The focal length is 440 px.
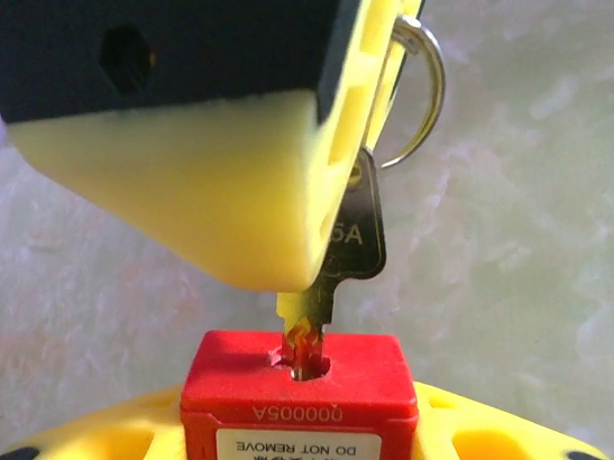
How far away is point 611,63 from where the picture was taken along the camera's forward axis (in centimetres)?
21.5

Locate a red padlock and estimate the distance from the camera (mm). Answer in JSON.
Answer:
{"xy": [300, 403], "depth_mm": 68}

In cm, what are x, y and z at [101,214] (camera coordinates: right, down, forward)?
(-18.6, -1.4, 39.2)

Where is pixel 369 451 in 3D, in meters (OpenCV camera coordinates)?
(0.010, 0.036, 0.071)

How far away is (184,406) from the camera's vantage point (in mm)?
69

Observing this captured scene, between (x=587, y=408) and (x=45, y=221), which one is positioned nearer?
(x=587, y=408)

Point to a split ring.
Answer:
[423, 93]

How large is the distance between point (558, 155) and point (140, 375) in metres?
0.297

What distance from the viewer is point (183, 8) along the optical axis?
0.036 metres

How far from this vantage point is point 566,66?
22.5cm

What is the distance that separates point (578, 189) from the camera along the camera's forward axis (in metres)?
0.207

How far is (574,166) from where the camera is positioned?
0.210 m

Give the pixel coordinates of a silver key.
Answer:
(353, 239)

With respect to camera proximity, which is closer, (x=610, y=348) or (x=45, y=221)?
(x=610, y=348)

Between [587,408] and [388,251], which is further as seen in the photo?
[388,251]

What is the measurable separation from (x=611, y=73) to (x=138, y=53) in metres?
0.244

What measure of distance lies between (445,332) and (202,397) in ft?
0.571

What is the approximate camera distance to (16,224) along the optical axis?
0.467m

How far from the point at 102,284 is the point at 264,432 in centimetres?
33.8

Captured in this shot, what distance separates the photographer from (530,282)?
0.676 feet
